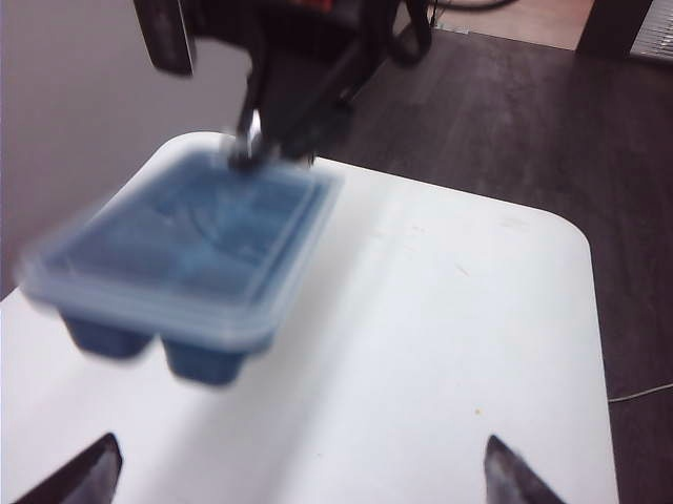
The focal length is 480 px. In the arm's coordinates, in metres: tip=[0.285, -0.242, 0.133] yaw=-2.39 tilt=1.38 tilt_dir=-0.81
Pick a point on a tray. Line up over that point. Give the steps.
Tray: pixel (189, 263)
Where the gripper would land: below the image
Offset right in the image ≈ -0.046 m
Offset up in the image ≈ 0.076 m
Image right, in the arm's axes = (cos(yaw), sin(yaw)) = (cos(-2.39), sin(-2.39)) = (-0.731, -0.683)
Image up, in the arm's axes = (-sin(yaw), cos(yaw)) = (0.683, -0.731)
Move = offset right * image right + offset up * image up = -0.046 * (-0.731, -0.683) + 0.076 * (0.683, -0.731) = (0.086, -0.024) m
New position = tip + move = (0.285, -0.242) + (0.086, -0.024) = (0.371, -0.266) m
Distance to move = sqrt(0.086^2 + (-0.024)^2) = 0.089 m
Already lined up (within 0.02 m)? 0.089 >= 0.02, so no
